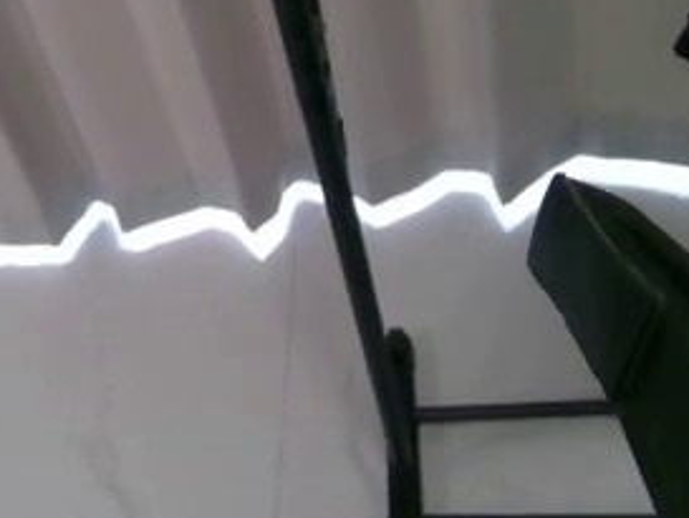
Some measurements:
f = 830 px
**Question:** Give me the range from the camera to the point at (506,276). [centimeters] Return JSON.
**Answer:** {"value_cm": 114.2}

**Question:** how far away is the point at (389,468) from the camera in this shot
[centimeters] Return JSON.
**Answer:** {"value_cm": 94.0}

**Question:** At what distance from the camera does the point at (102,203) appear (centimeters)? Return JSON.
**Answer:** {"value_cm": 129.6}

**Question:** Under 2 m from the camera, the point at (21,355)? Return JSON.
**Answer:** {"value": true}

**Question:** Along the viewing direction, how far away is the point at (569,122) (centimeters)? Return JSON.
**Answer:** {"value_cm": 119.3}

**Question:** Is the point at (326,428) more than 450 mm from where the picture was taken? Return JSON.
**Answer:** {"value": true}

